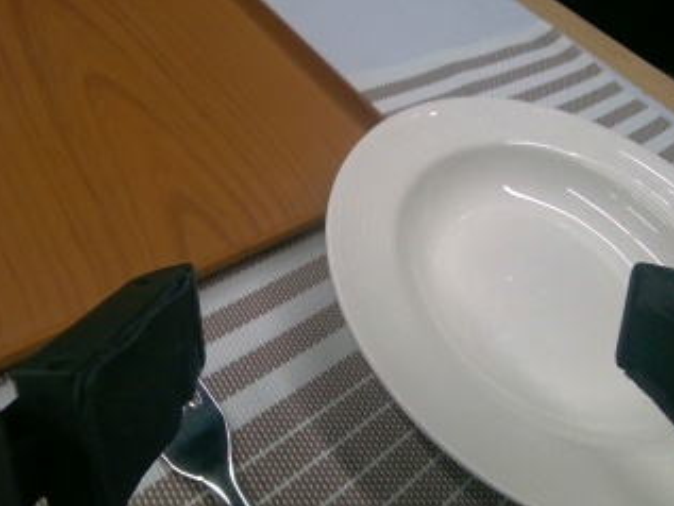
1. Judge whether the plate at pixel (543, 277) lies more than 30 cm away from the camera. Answer yes or no.
no
2. What distance is the spot at (581, 485) from the camera at?
approx. 13.8 cm
3. Check if the spot at (634, 260) is closer to camera than the fork at pixel (205, 439). Answer yes or no.
no
4. how about the spot at (479, 113), is it farther than 54 cm from the camera
Answer yes or no.
no
5. Guess how far the spot at (179, 111) is from the lens.
approx. 25.4 cm
6. I'd like the distance from the camera to the spot at (247, 209).
approx. 22.2 cm
7. Q: distance between the spot at (247, 209) and the spot at (179, 111)?
approx. 7.7 cm
8. Quick one: depth of the spot at (290, 92)?
approx. 27.9 cm
